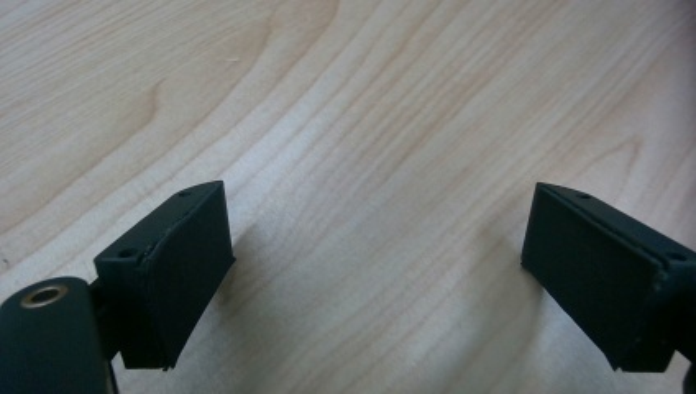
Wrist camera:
| the spot at pixel (x=391, y=127) vs the spot at pixel (x=467, y=337) depth delta | 1.1 inches. |
| the spot at pixel (x=343, y=94) distance from lens | 5.0 inches. |
| true distance the spot at pixel (x=467, y=337) to the spot at pixel (x=343, y=94) | 3.4 inches. |
| the spot at pixel (x=263, y=270) distance to camera | 3.9 inches. |
